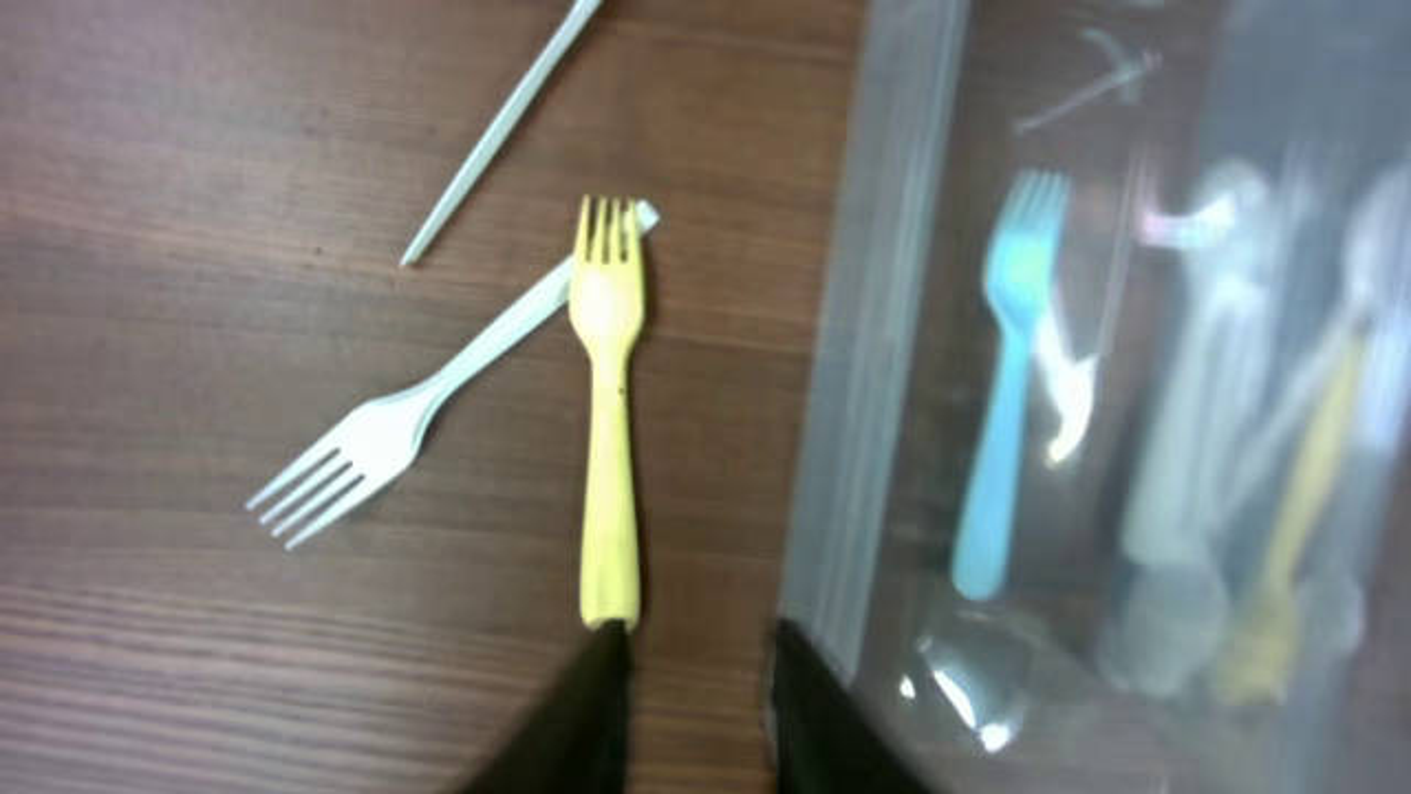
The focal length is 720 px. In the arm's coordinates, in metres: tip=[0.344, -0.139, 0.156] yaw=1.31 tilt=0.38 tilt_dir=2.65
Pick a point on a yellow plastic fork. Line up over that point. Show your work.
Yellow plastic fork: at (605, 294)
Spot straight below the gripper: (662, 449)
Error right in the picture ≈ -0.020 m
Error up in the picture ≈ 0.056 m
Picture right, in the arm's axes = (cos(yaw), sin(yaw)) = (cos(1.31), sin(1.31)) = (0.258, 0.966)
Picture up, in the arm's axes = (-sin(yaw), cos(yaw)) = (-0.966, 0.258)
Move = error right × picture right + error up × picture up = -0.020 × (0.258, 0.966) + 0.056 × (-0.966, 0.258) = (-0.059, -0.005) m
New position = tip + move = (0.344, -0.139) + (-0.059, -0.005) = (0.285, -0.144) m
Distance to move = √((-0.059)² + (-0.005)²) = 0.059 m
Lined up already (within 0.02 m)? 0.059 ≥ 0.02, so no
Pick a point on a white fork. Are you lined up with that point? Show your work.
White fork: at (360, 455)
Spot straight below the gripper: (662, 449)
Error right in the picture ≈ -0.106 m
Error up in the picture ≈ -0.001 m
Picture right, in the arm's axes = (cos(yaw), sin(yaw)) = (cos(1.31), sin(1.31)) = (0.258, 0.966)
Picture up, in the arm's axes = (-sin(yaw), cos(yaw)) = (-0.966, 0.258)
Move = error right × picture right + error up × picture up = -0.106 × (0.258, 0.966) + (-0.001) × (-0.966, 0.258) = (-0.026, -0.103) m
New position = tip + move = (0.344, -0.139) + (-0.026, -0.103) = (0.318, -0.242) m
Distance to move = √((-0.026)² + (-0.103)²) = 0.106 m
Lined up (within 0.02 m)? 0.106 ≥ 0.02, so no
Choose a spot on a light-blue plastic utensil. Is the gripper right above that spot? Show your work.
Light-blue plastic utensil: at (1026, 239)
Spot straight below the gripper: (662, 449)
Error right in the picture ≈ 0.136 m
Error up in the picture ≈ 0.080 m
Picture right, in the arm's axes = (cos(yaw), sin(yaw)) = (cos(1.31), sin(1.31)) = (0.258, 0.966)
Picture up, in the arm's axes = (-sin(yaw), cos(yaw)) = (-0.966, 0.258)
Move = error right × picture right + error up × picture up = 0.136 × (0.258, 0.966) + 0.080 × (-0.966, 0.258) = (-0.042, 0.152) m
New position = tip + move = (0.344, -0.139) + (-0.042, 0.152) = (0.302, 0.013) m
Distance to move = √((-0.042)² + 0.152²) = 0.158 m
Lined up (within 0.02 m)? 0.158 ≥ 0.02, so no
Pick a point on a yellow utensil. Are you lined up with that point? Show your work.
Yellow utensil: at (1251, 671)
Spot straight below the gripper: (662, 449)
Error right in the picture ≈ 0.243 m
Error up in the picture ≈ -0.093 m
Picture right, in the arm's axes = (cos(yaw), sin(yaw)) = (cos(1.31), sin(1.31)) = (0.258, 0.966)
Picture up, in the arm's axes = (-sin(yaw), cos(yaw)) = (-0.966, 0.258)
Move = error right × picture right + error up × picture up = 0.243 × (0.258, 0.966) + (-0.093) × (-0.966, 0.258) = (0.153, 0.211) m
New position = tip + move = (0.344, -0.139) + (0.153, 0.211) = (0.497, 0.072) m
Distance to move = √(0.153² + 0.211²) = 0.261 m
Lined up (within 0.02 m)? 0.261 ≥ 0.02, so no
